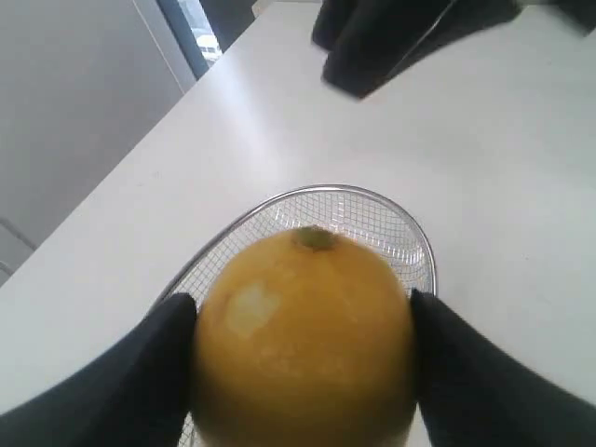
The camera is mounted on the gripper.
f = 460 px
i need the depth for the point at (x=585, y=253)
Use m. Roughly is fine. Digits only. 0.38
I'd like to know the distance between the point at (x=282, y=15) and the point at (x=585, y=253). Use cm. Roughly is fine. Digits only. 67
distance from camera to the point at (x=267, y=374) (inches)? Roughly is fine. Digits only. 4
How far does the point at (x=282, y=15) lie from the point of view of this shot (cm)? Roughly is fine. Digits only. 85
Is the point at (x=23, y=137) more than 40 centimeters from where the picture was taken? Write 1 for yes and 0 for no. 1
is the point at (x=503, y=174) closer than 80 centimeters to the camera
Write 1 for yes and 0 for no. 1
